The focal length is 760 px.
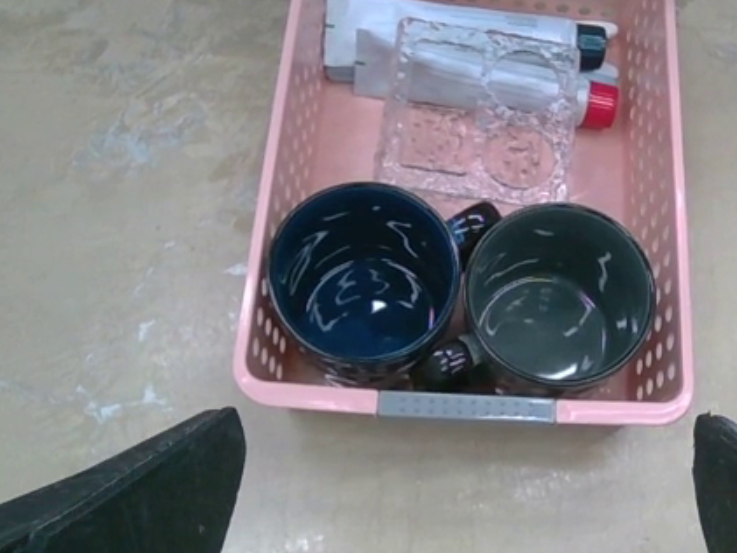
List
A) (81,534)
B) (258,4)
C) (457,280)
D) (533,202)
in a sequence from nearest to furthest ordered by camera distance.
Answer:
(81,534) < (457,280) < (533,202) < (258,4)

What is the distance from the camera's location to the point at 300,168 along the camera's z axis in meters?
0.434

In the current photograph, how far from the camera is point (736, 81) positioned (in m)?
0.483

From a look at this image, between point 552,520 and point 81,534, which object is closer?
point 81,534

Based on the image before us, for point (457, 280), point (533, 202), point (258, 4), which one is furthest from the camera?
point (258, 4)

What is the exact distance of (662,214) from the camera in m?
0.380

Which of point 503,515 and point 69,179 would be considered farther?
point 69,179

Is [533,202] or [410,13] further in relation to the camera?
[410,13]

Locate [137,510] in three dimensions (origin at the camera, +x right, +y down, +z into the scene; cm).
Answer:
(-3.2, 3.3, 11.1)

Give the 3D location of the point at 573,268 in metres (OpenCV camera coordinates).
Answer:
(0.111, -0.004, 0.396)

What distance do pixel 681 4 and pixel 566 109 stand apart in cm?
18.4

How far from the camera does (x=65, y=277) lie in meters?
0.460

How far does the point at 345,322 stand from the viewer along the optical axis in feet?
1.323

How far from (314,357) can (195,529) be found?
0.220 m

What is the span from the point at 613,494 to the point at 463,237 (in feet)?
0.540

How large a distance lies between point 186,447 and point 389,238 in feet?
0.874

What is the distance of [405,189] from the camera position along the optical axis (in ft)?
1.201

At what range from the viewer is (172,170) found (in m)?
0.481

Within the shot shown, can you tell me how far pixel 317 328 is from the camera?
397mm

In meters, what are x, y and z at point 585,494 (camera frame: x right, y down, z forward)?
(0.118, 0.119, 0.394)

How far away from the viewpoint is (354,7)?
47.2 cm

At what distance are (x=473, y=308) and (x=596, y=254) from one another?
78 millimetres

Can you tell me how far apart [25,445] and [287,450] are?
135mm
